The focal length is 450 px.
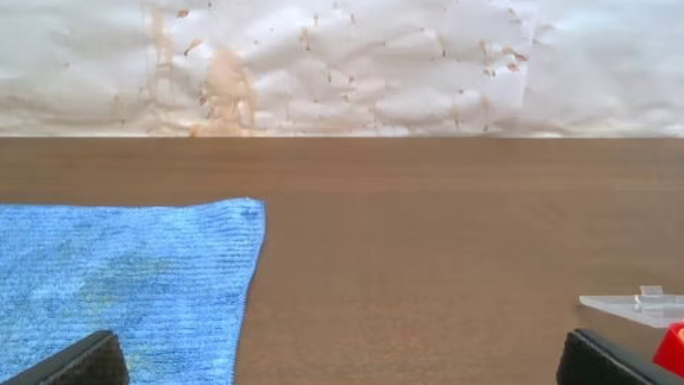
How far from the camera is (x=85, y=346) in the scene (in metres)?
0.087

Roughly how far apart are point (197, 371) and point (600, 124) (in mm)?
608

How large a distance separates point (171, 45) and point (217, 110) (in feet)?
0.324

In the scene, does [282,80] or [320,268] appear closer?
[320,268]

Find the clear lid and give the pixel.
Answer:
[662,304]

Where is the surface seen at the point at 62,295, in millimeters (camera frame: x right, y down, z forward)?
(-216, 79, 341)

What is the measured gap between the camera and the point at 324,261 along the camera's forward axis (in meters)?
0.390

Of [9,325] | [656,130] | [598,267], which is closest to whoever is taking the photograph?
[9,325]

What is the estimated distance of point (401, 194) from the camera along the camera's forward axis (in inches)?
19.40

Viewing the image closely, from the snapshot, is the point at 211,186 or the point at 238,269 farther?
the point at 211,186

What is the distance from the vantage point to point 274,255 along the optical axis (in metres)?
0.394

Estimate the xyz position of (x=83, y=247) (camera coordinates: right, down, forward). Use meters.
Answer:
(-0.228, 0.049, 0.392)

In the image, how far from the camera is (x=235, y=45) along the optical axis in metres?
0.566

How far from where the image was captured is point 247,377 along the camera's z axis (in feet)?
0.942

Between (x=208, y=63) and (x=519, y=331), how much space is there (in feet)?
1.542

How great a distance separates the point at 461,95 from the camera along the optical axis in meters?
0.605

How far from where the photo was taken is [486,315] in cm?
33.9

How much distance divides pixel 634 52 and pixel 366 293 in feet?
1.650
